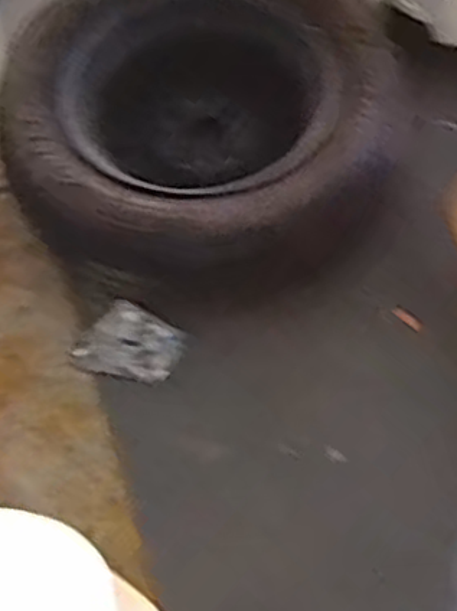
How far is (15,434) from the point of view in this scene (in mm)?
1062

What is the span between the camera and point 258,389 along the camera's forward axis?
1.054 metres

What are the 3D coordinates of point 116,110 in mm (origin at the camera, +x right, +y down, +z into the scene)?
(-152, -264, 1192)

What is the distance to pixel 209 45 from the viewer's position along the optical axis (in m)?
1.202

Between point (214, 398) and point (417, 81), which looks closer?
point (214, 398)

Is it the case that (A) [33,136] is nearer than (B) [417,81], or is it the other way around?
(A) [33,136]

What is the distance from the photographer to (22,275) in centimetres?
112.2

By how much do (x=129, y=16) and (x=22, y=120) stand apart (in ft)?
0.747

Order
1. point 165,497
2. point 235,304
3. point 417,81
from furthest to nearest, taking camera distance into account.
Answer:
point 417,81 > point 235,304 > point 165,497

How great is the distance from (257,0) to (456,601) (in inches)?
31.01

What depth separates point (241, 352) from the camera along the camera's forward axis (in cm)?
108.2

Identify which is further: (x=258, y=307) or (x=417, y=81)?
(x=417, y=81)

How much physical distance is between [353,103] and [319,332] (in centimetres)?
27.4

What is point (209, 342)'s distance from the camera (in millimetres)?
1092

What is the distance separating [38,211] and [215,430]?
347mm

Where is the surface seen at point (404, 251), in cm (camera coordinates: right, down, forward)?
(21.4, -6.6, 107.9)

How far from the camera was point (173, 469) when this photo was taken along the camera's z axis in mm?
1031

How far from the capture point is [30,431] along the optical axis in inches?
41.83

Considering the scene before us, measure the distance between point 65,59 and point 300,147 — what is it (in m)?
0.367

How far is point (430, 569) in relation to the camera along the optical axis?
913mm

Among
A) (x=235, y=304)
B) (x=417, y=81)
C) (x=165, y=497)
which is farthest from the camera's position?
(x=417, y=81)

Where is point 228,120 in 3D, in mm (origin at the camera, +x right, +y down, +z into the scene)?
(0, -255, 1215)

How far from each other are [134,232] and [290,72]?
0.341 metres
